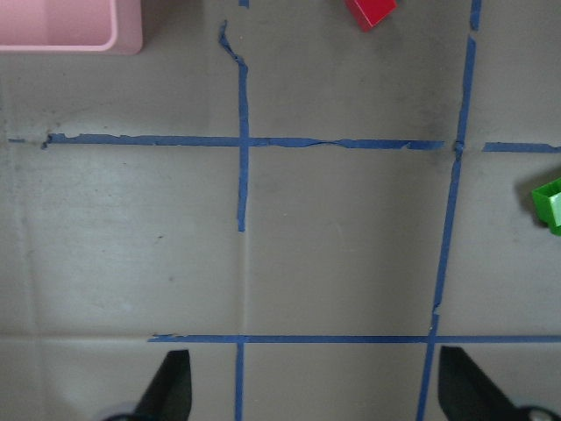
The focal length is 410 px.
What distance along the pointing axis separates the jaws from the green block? about 28.9 centimetres
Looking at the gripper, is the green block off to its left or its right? right
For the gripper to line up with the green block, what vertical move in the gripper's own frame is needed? up: 4.1 centimetres
